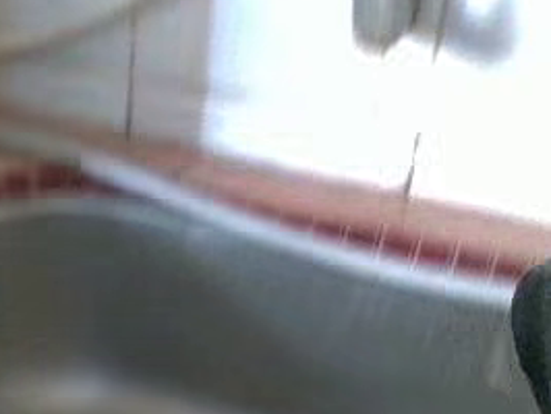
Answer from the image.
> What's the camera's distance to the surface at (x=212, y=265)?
18.0 inches
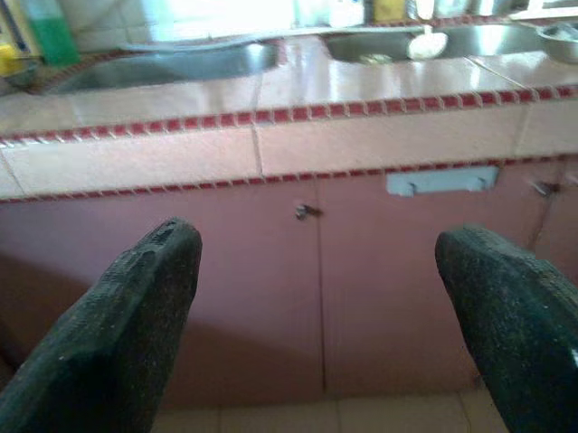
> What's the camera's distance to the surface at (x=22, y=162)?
15.5 inches
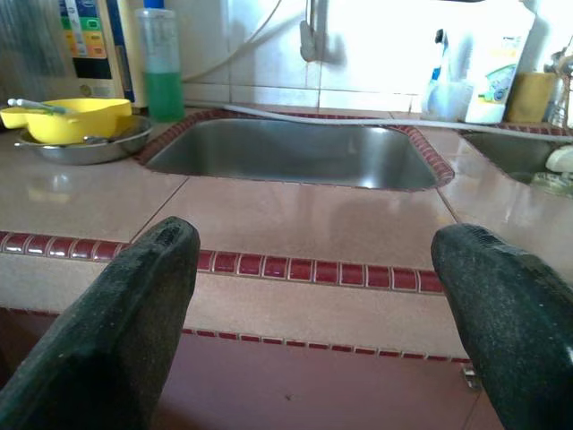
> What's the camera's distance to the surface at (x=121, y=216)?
12.8 inches
